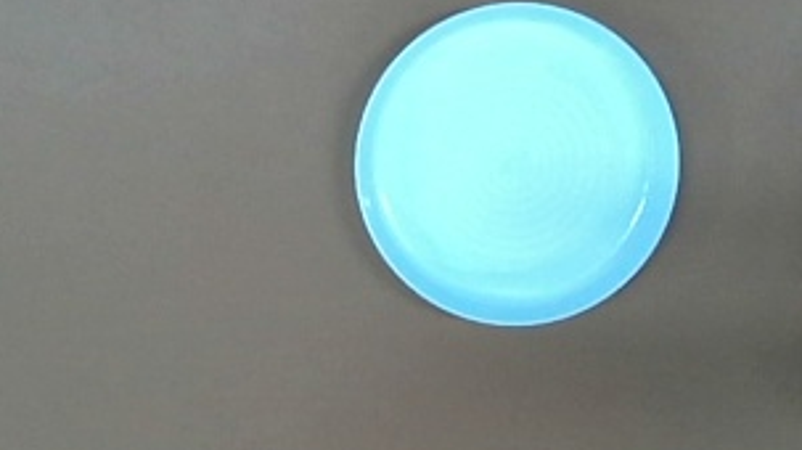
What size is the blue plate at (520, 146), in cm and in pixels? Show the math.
Actual span ~ 18.6 cm
Opposite edges: (356, 164), (678, 164)
Span in pixels = 678 - 356 = 322 px
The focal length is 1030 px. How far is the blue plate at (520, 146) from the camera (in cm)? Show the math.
Depth = focal length * actual span / span in pixels = 1030 * 18.6 / 322 = 59.5 cm
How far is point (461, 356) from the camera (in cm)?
62.0
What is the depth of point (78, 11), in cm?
59.4
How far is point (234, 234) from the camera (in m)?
0.610
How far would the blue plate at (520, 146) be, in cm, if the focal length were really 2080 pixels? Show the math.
Depth = focal length * actual span / span in pixels = 2080 * 18.6 / 322 = 120.1 cm
